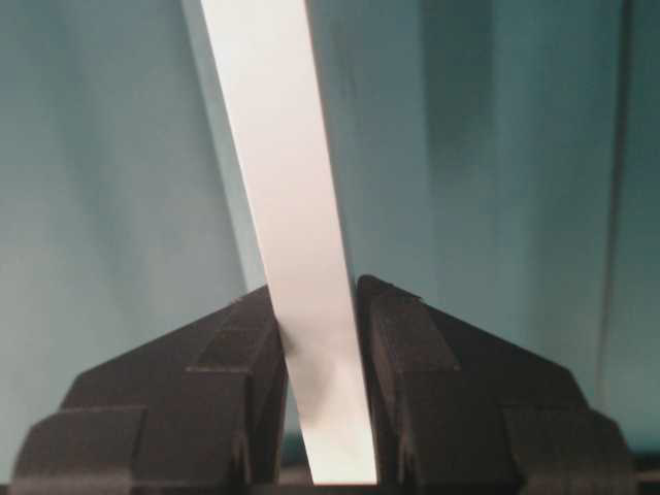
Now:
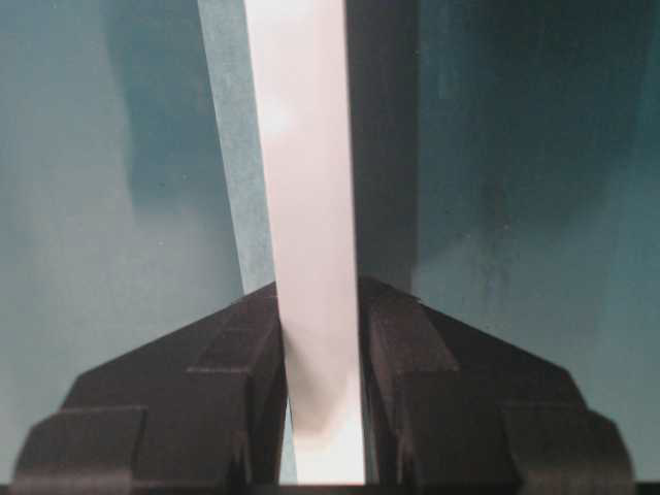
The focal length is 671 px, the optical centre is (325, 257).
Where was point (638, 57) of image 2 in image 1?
out of view
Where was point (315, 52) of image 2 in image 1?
out of view
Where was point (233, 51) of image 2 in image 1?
out of view
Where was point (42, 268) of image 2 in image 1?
[86, 91]
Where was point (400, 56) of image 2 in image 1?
out of view
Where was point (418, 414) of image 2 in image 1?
on the gripper
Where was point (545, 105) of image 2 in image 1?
out of view
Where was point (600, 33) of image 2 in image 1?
out of view
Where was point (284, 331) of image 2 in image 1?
moved
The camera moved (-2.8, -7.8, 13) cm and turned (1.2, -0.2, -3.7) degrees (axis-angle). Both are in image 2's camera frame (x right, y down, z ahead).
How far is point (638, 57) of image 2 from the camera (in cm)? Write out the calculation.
Same point in image 1: out of view, so can't triangulate
Depth ≈ 14.9 cm
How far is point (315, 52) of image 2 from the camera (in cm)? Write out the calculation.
Same point in image 1: out of view, so can't triangulate
Depth ≈ 10.0 cm
